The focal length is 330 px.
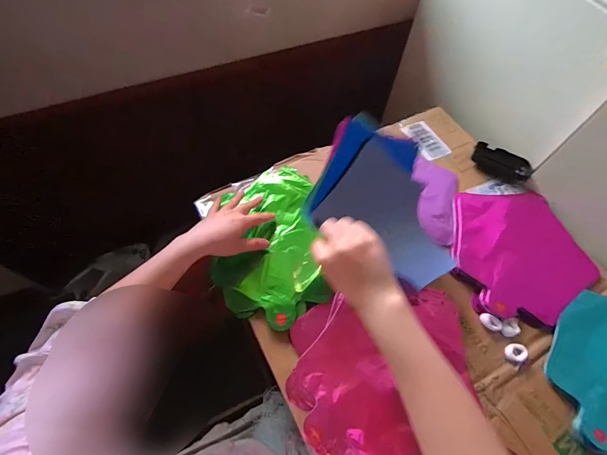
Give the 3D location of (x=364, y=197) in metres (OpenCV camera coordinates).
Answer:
(0.100, -0.049, 0.540)

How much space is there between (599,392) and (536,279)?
170 millimetres

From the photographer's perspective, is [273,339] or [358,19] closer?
[273,339]

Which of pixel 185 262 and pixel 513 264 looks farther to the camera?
pixel 513 264

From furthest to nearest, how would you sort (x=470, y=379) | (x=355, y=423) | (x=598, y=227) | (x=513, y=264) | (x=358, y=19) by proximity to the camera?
1. (x=358, y=19)
2. (x=598, y=227)
3. (x=513, y=264)
4. (x=470, y=379)
5. (x=355, y=423)

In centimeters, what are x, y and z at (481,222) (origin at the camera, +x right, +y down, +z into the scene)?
(32.4, -0.9, 59.7)

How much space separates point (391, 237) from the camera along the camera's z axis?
1.737 ft

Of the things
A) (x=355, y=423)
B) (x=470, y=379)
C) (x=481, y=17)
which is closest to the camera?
(x=355, y=423)

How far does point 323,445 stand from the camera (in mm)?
411

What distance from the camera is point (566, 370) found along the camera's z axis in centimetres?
48.5

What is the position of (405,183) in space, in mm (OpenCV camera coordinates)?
(171, -75, 549)

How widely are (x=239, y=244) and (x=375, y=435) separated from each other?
314mm

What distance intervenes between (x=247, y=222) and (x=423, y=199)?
31.5cm

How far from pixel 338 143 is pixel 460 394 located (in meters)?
0.300

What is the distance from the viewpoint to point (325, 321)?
48.9 centimetres

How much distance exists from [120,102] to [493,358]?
0.915 metres

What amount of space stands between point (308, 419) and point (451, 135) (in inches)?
25.07

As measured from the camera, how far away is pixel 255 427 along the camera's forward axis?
645mm

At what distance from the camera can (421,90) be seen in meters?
0.931

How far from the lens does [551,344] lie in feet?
1.630

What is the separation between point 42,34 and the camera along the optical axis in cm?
73.9

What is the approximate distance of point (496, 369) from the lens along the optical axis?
477mm
